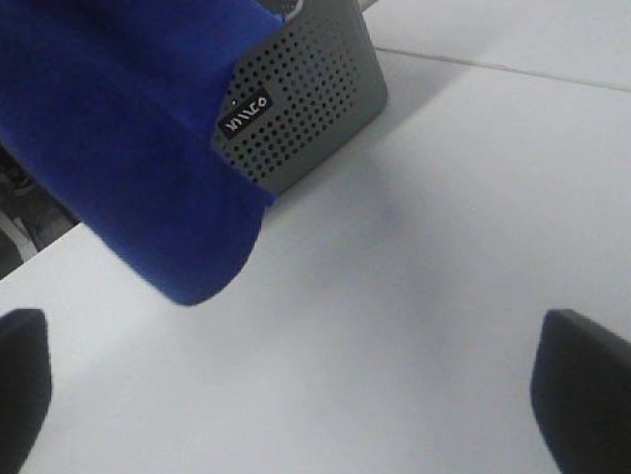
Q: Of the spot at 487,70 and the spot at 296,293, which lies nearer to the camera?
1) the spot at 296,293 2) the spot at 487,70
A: 1
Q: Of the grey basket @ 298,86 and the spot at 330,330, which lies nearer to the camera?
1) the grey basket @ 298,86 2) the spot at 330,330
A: 2
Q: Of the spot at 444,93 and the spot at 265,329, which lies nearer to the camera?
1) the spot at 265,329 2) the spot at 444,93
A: 1
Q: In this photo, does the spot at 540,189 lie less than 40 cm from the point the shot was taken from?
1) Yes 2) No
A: 2
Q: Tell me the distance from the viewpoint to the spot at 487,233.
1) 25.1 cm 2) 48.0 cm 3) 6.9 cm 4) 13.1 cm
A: 2
